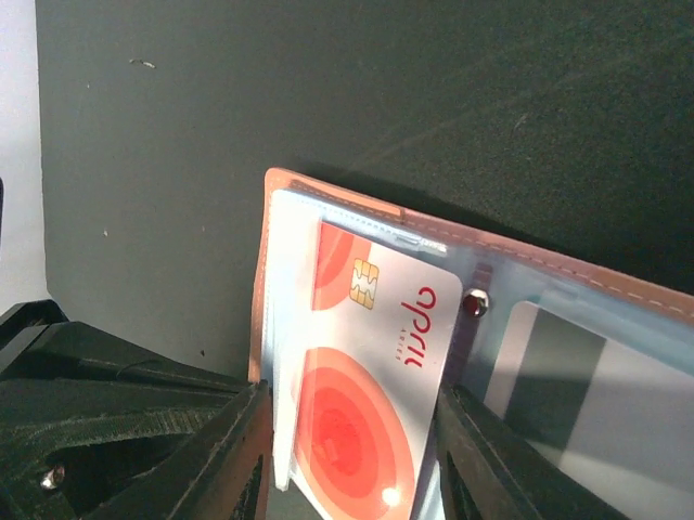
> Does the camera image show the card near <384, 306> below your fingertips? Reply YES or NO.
NO
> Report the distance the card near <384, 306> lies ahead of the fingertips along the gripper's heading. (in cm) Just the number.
1.6
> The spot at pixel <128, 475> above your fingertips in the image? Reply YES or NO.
NO
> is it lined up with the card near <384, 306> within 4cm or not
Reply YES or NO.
YES
